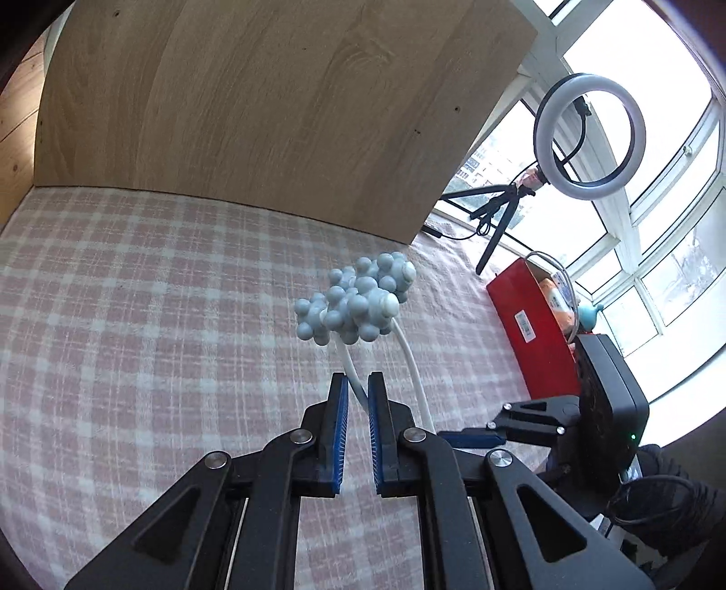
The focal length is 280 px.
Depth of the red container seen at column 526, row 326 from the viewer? 15.2 inches
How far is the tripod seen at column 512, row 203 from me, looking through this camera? 16.5 inches
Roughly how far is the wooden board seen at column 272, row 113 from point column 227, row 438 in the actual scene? 11.3 inches
